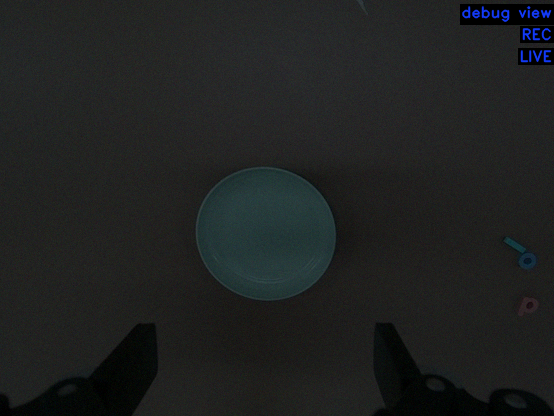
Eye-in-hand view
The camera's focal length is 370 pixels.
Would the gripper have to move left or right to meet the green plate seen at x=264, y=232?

Left.

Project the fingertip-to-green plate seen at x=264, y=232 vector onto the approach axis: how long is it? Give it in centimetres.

37.3 centimeters.

